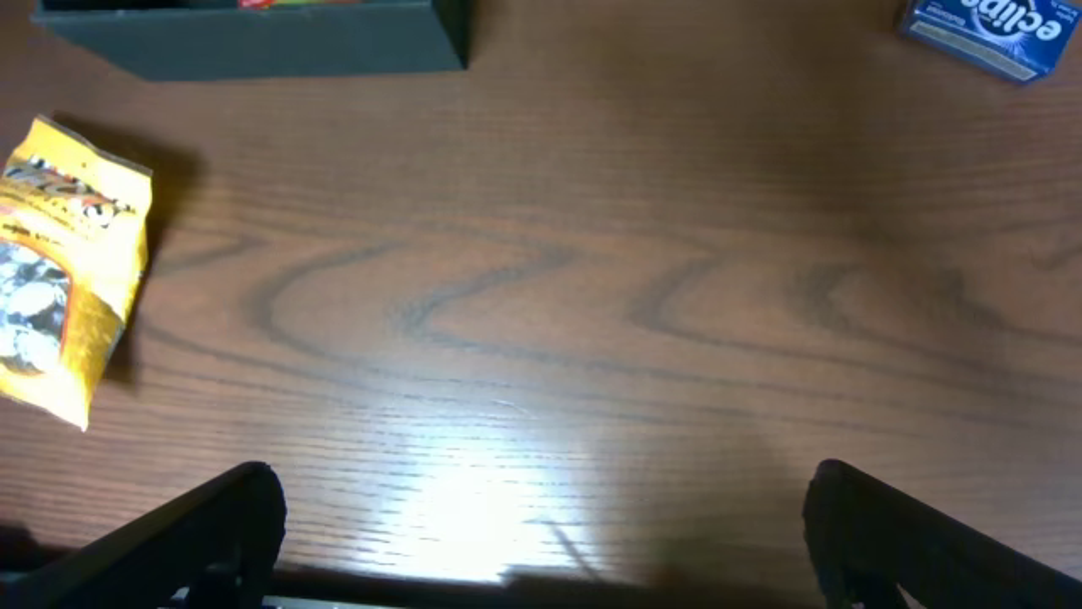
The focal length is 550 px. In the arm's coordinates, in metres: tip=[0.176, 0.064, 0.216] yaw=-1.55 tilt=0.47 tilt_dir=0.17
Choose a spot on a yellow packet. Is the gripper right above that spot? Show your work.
Yellow packet: at (73, 192)
Where the gripper would land: (566, 376)
Error right in the picture ≈ -0.280 m
Error up in the picture ≈ 0.103 m
Picture right, in the arm's axes = (cos(yaw), sin(yaw)) = (cos(-1.55), sin(-1.55)) = (0.021, -1.000)
Picture up, in the arm's axes = (-sin(yaw), cos(yaw)) = (1.000, 0.021)
Move = error right × picture right + error up × picture up = -0.280 × (0.021, -1.000) + 0.103 × (1.000, 0.021) = (0.097, 0.282) m
Target = tip + move = (0.176, 0.064) + (0.097, 0.282) = (0.273, 0.346) m
Distance to move = √(0.097² + 0.282²) = 0.298 m
Lined up (within 0.02 m)? 0.298 ≥ 0.02, so no
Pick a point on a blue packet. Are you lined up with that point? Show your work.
Blue packet: at (1008, 34)
Where the gripper would land: (566, 376)
Error right in the picture ≈ 0.229 m
Error up in the picture ≈ 0.183 m
Picture right, in the arm's axes = (cos(yaw), sin(yaw)) = (cos(-1.55), sin(-1.55)) = (0.021, -1.000)
Picture up, in the arm's axes = (-sin(yaw), cos(yaw)) = (1.000, 0.021)
Move = error right × picture right + error up × picture up = 0.229 × (0.021, -1.000) + 0.183 × (1.000, 0.021) = (0.188, -0.225) m
Target = tip + move = (0.176, 0.064) + (0.188, -0.225) = (0.364, -0.161) m
Distance to move = √(0.188² + (-0.225)²) = 0.293 m
Lined up (within 0.02 m)? 0.293 ≥ 0.02, so no
